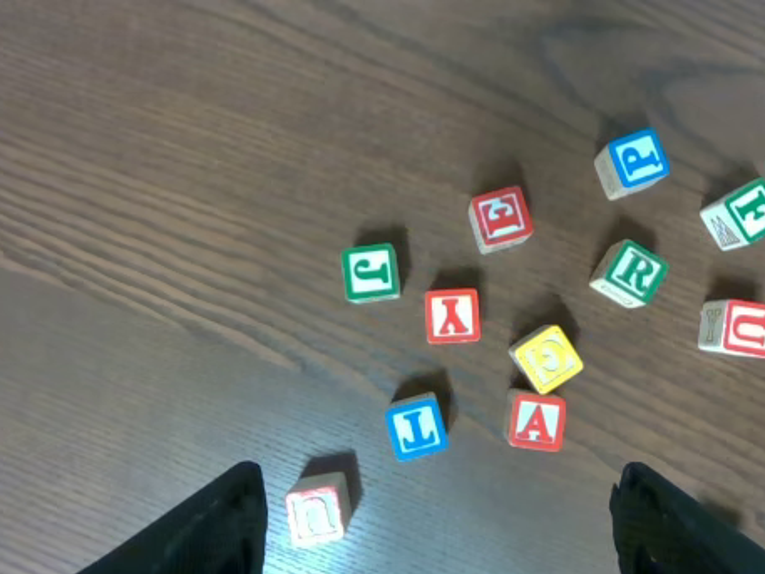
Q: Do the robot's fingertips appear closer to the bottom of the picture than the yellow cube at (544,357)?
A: yes
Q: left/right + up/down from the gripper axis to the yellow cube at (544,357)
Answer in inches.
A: right 2.5 in; down 3.7 in
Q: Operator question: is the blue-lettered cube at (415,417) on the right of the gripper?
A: no
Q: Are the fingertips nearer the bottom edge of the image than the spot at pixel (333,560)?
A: no
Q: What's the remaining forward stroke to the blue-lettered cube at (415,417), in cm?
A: around 17.8 cm
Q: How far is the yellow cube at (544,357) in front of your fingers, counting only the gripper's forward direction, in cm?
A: around 19.5 cm
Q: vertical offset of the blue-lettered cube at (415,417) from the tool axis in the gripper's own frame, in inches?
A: down 4.8 in
